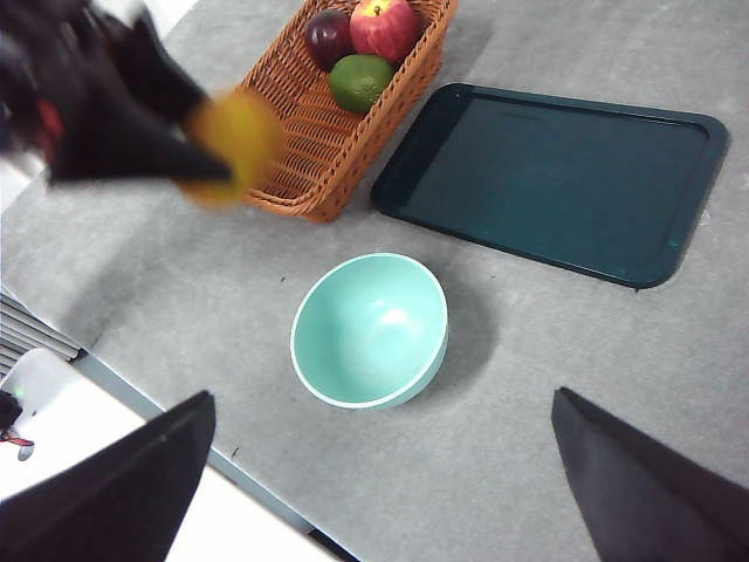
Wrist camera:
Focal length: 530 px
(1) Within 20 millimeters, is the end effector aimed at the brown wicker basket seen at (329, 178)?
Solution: No.
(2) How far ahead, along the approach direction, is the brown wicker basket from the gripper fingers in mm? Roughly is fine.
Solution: 350 millimeters.
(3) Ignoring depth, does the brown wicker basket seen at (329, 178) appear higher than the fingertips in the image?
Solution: Yes.
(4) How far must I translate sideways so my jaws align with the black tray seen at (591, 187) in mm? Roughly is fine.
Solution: Right 167 millimeters.
